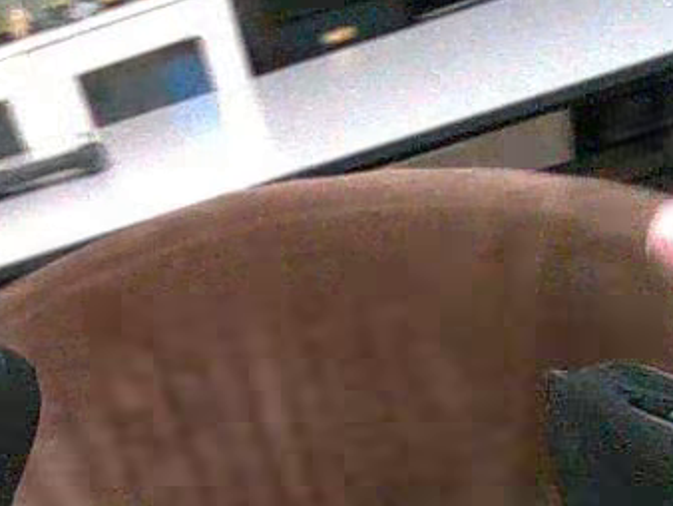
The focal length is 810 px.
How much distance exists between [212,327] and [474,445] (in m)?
0.234

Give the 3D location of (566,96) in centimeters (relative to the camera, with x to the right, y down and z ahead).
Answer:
(23.1, -15.7, 88.5)

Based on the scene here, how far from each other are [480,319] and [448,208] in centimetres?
9.8

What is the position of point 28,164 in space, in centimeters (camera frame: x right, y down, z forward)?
(-41.5, -12.1, 106.8)

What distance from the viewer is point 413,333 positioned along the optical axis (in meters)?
0.658

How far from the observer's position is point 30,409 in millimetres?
94

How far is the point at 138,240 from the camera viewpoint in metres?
0.738

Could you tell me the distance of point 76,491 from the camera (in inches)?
25.65

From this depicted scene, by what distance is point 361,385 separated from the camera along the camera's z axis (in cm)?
66.3

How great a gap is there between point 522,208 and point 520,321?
3.68 inches

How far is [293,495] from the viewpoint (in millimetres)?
669

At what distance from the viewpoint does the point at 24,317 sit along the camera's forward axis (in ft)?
2.266

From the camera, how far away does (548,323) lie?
0.619m

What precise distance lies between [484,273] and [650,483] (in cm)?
57.5

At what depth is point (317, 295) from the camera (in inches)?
26.77

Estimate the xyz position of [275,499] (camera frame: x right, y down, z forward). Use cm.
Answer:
(-5.1, 20.7, 66.9)

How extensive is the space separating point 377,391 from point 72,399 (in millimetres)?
257

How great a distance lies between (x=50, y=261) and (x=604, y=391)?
2.533 ft
